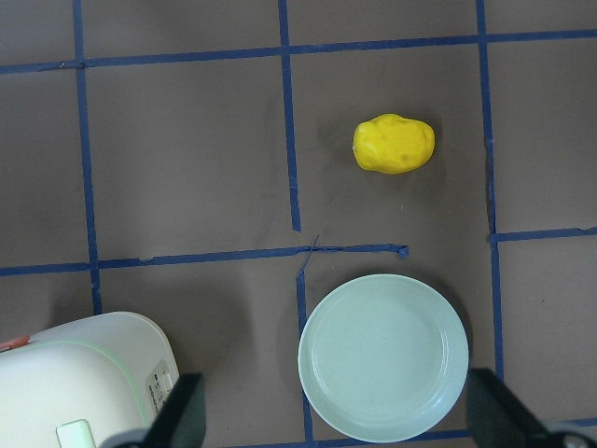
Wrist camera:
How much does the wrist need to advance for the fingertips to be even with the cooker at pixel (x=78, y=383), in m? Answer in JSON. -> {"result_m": 0.176}
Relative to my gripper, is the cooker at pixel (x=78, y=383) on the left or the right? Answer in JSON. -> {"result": "left"}
